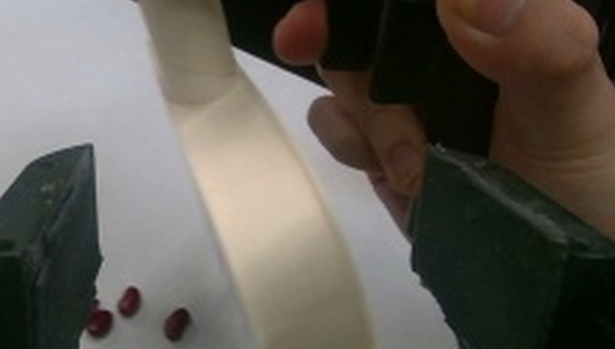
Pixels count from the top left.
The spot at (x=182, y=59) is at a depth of 0.151 m.
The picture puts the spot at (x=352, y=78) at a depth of 0.196 m.
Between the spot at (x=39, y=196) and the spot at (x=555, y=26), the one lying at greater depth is the spot at (x=555, y=26).
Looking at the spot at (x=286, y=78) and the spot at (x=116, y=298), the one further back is the spot at (x=286, y=78).
